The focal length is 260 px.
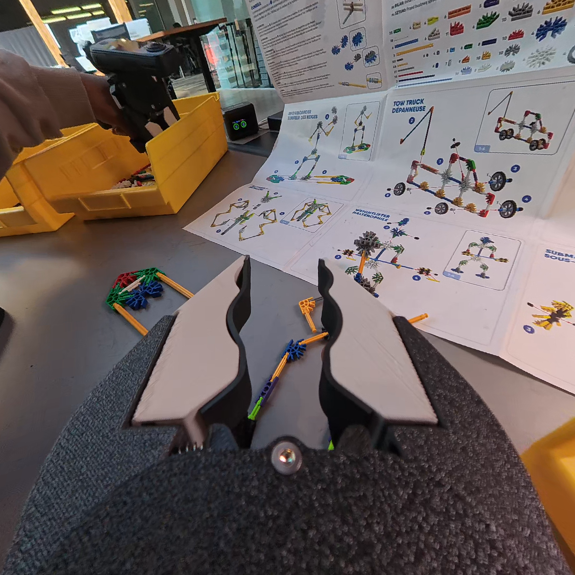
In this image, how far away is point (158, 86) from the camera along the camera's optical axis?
1.350 ft

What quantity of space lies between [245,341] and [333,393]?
161mm

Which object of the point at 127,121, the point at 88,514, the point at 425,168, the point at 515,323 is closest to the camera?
the point at 88,514

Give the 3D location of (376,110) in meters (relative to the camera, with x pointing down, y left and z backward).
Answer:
(-0.220, -0.111, -0.333)

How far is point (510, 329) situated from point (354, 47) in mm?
338

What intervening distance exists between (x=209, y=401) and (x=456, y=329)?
0.645 ft

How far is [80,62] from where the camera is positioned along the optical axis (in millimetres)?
3245

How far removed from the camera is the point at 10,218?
1.328 ft

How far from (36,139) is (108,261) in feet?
0.60

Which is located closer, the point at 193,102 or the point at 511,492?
the point at 511,492

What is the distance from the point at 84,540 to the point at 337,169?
1.353 feet

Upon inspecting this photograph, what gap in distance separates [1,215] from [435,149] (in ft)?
2.00

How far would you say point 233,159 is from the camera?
536mm

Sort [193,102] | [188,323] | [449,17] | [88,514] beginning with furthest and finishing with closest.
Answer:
[193,102] → [449,17] → [188,323] → [88,514]

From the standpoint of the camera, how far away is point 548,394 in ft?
0.52

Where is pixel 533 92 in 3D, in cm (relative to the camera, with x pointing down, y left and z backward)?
(-16.5, -20.9, -22.8)

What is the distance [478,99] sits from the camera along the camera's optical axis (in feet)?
0.84

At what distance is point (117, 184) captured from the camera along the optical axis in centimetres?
51.3

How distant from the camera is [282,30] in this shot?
1.127ft

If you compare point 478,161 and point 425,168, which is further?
point 425,168

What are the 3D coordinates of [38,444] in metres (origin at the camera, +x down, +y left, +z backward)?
(0.115, 0.181, -0.190)

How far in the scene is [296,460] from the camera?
0.170 feet

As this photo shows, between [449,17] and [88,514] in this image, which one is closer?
[88,514]
